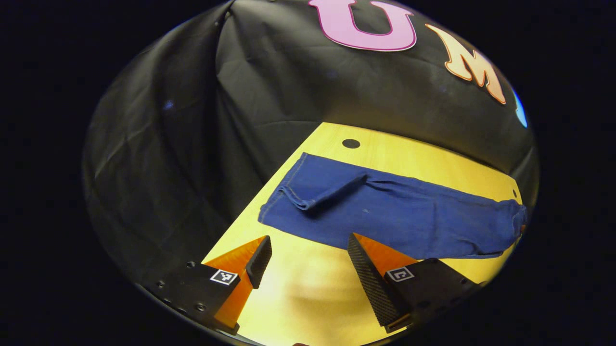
Question: Find the distance between the spot at pixel (366, 248) and the camera.
Answer: 10.6 cm or so.

Question: Compute the depth of the spot at pixel (293, 221) in camera coordinates.
Answer: Its depth is about 24.4 cm.

Question: What depth would a depth sensor at the camera report for the spot at pixel (389, 219)?
Answer: Somewhere near 23.2 cm.

Question: Estimate depth: the spot at pixel (271, 234).
Answer: Around 23.2 cm.

